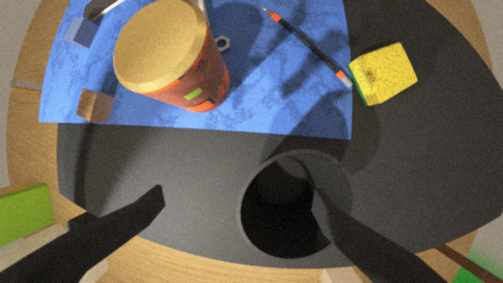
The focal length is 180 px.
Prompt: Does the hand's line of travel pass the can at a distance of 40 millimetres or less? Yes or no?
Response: No

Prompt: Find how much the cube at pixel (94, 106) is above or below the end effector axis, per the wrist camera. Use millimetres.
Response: Up 58 millimetres

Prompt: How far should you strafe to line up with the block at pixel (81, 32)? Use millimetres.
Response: Left 273 millimetres

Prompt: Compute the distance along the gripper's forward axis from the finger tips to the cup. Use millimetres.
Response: ~102 millimetres

